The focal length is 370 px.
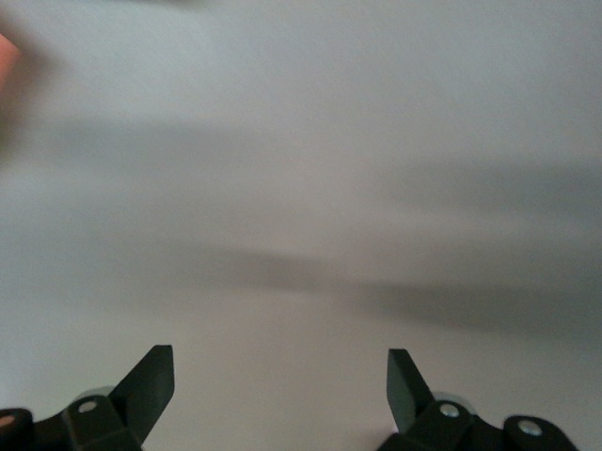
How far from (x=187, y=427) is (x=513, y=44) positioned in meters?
0.392

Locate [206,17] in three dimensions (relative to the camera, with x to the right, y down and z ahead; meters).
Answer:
(-0.060, -0.130, 0.221)

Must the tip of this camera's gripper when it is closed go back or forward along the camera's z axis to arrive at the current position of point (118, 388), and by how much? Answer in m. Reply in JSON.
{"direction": "back", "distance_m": 0.047}

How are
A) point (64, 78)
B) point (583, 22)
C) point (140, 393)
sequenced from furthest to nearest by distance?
point (64, 78), point (583, 22), point (140, 393)

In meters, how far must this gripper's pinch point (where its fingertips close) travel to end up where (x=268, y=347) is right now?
0.137

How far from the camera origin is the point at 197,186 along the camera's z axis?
0.846ft

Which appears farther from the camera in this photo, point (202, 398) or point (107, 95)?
point (202, 398)

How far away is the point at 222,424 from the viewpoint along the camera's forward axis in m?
0.330

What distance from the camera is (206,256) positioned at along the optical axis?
0.275 m

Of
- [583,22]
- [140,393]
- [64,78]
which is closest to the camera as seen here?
[140,393]

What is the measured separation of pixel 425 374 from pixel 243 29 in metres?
0.281

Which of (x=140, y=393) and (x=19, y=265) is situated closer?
(x=140, y=393)

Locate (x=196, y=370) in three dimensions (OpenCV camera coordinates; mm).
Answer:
(-93, 122, 313)

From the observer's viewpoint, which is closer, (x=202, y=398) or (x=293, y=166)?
(x=293, y=166)

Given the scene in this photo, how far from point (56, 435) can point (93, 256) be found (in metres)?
0.214

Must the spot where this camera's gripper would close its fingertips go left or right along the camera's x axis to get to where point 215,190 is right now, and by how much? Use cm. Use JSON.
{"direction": "left", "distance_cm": 5.2}

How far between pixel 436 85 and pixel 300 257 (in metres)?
0.145

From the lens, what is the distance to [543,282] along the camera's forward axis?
253 millimetres

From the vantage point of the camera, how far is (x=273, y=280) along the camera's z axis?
276 millimetres

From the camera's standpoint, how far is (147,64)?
234 millimetres

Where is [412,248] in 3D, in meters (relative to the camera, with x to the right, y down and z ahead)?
(0.076, 0.013, 0.256)

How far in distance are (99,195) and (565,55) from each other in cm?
31.7

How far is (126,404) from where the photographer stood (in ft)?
0.377

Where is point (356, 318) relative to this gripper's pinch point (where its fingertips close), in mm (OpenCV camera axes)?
(50, 5, 114)

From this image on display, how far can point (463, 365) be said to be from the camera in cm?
28.2

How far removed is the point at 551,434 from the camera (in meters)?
0.094

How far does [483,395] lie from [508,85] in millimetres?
231
